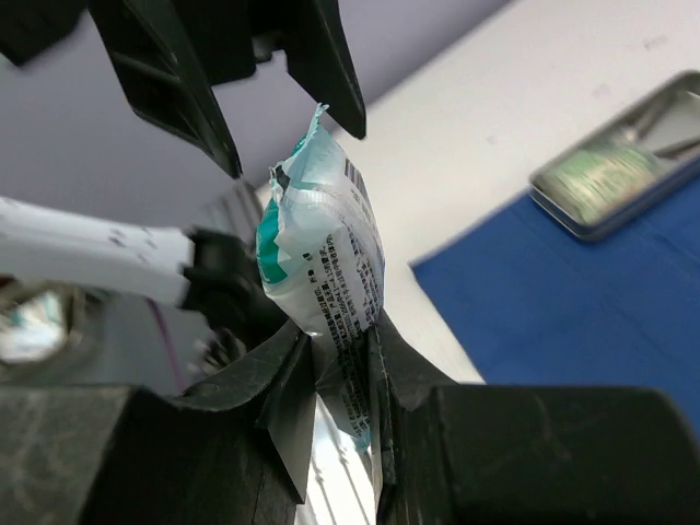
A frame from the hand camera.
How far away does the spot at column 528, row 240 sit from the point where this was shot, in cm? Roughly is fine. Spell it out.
Forty-five centimetres
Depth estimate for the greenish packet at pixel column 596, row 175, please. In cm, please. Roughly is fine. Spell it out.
Forty-one centimetres
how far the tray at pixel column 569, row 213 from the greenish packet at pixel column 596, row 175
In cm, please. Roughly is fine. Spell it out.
Four centimetres
